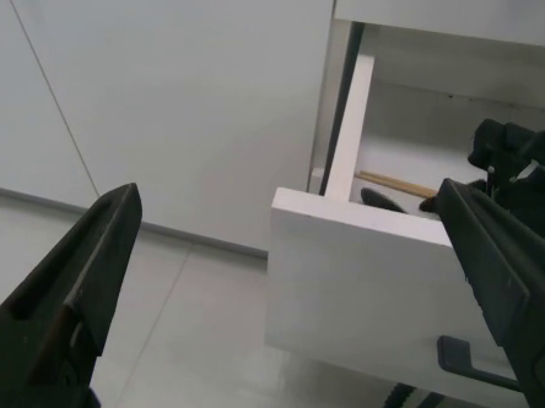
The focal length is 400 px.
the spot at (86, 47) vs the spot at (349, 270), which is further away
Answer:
the spot at (86, 47)
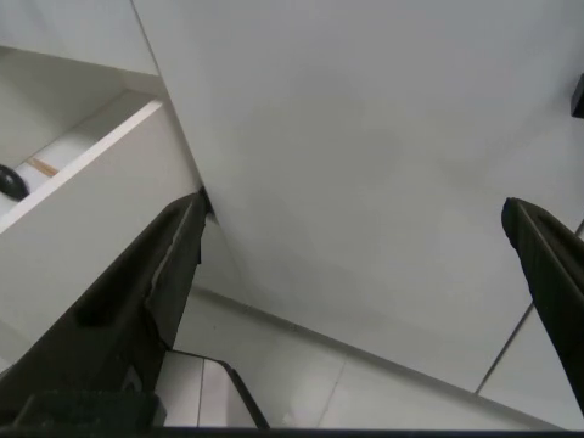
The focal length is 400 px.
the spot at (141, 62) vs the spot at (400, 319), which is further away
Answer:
the spot at (400, 319)
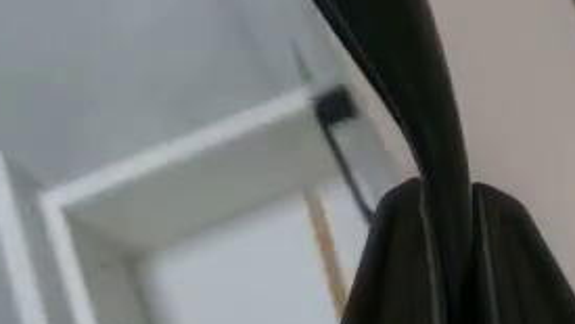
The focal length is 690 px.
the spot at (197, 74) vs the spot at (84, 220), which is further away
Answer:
the spot at (197, 74)
